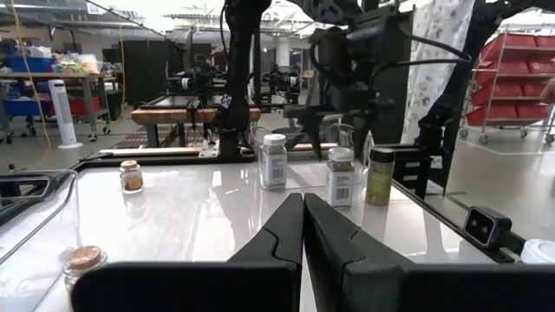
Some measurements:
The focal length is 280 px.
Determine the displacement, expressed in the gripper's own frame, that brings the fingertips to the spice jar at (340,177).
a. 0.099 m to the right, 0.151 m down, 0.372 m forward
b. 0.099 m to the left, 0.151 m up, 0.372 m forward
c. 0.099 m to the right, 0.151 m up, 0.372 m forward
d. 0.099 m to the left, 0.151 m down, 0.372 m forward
a
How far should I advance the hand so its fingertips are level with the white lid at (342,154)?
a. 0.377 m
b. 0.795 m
a
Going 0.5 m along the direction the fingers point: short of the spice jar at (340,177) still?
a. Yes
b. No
b
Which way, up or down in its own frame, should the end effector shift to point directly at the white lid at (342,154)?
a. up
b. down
b
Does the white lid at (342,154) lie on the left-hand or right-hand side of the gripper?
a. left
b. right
b
